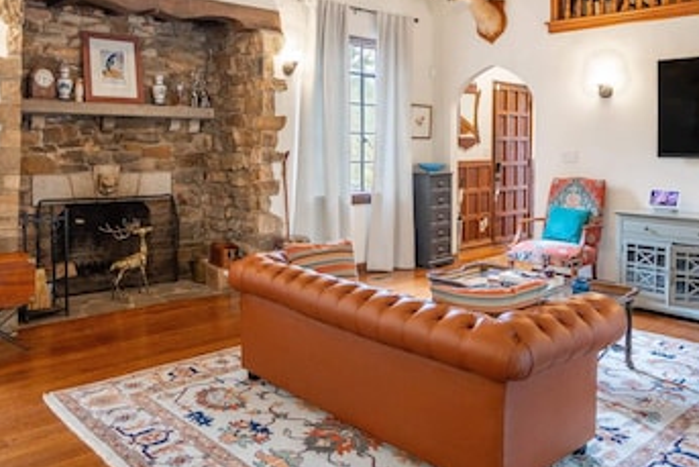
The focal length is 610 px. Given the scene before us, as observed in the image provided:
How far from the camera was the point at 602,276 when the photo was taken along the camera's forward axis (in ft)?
20.7

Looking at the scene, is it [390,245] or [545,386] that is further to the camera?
[390,245]

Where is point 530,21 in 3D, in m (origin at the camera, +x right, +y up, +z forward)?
(1.98, 2.34, 6.51)

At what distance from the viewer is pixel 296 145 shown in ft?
20.1

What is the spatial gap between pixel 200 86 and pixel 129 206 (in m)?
1.41

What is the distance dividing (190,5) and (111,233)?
7.21ft

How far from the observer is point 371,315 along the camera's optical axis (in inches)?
108

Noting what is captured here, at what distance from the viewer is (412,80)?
7170mm

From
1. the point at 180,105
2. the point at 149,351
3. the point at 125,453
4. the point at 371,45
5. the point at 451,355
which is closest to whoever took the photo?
the point at 451,355

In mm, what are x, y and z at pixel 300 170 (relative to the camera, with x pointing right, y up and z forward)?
(-508, 662, 6152)

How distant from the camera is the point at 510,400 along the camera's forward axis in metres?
2.42

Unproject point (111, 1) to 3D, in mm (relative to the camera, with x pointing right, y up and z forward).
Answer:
(-1916, 1864, 4595)

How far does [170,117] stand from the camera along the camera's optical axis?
5672mm

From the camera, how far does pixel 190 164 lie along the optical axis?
618 centimetres

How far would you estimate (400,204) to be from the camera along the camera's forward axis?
6.98 m

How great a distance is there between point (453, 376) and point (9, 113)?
12.1ft

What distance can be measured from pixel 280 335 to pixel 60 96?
3013 mm

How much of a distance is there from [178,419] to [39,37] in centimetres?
351

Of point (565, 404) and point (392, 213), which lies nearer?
point (565, 404)

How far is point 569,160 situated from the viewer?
641 centimetres

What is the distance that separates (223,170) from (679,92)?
4.39 m

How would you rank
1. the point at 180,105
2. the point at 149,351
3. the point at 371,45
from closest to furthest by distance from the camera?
1. the point at 149,351
2. the point at 180,105
3. the point at 371,45

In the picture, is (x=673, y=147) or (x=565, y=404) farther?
(x=673, y=147)
